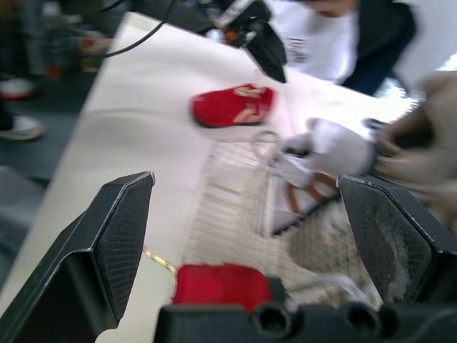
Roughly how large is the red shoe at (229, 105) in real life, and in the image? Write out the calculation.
True size ≈ 13.9 cm
Edge pixels: (192, 108), (272, 103)
Apparent size = √((272 - 192)² + (108 - 103)²) = 80 px
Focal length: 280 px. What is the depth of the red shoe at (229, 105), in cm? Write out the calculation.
Depth = focal length × true size / apparent size = 280 × 13.9 / 80 = 48.6 cm
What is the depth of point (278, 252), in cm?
35.8
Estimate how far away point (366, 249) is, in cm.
8.5
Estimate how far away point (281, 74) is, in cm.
37.3
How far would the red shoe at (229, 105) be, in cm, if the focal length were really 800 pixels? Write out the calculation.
Depth = focal length × true size / apparent size = 800 × 13.9 / 80 = 139.0 cm
